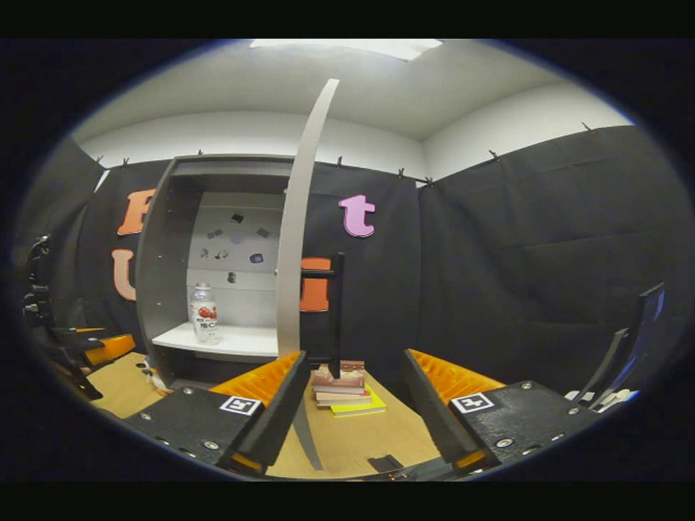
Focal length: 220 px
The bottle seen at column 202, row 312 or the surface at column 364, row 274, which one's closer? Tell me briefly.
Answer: The bottle seen at column 202, row 312 is in front.
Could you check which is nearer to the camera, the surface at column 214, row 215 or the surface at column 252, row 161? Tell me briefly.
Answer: The surface at column 252, row 161 is closer.
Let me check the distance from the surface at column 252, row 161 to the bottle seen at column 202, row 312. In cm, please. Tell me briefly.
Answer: I get 48.0 cm.
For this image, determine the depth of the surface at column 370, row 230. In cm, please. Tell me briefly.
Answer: I'd estimate 109.9 cm.
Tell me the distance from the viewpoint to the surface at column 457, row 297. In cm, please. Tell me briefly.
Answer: Maybe 92.7 cm.
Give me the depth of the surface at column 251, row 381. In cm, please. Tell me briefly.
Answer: That's 9.4 cm.
